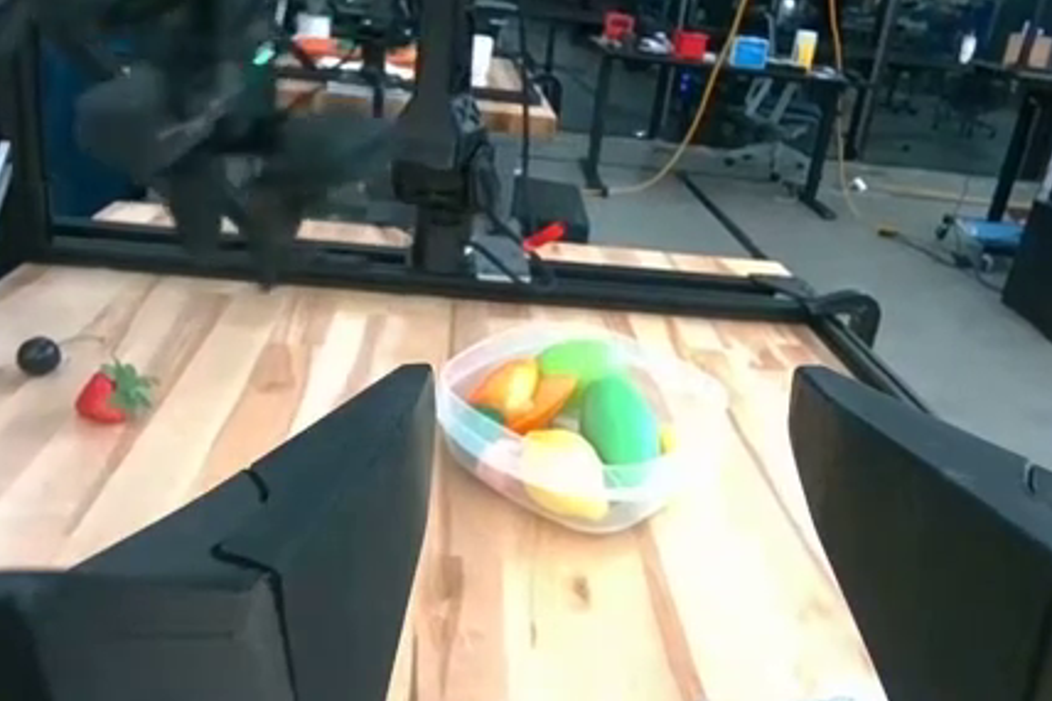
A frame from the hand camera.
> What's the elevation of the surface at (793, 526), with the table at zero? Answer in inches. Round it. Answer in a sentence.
Its height is 0 inches.
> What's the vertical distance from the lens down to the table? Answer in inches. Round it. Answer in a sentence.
It's 12 inches up.
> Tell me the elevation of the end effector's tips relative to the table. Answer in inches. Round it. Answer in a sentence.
The tips are 10 inches up.
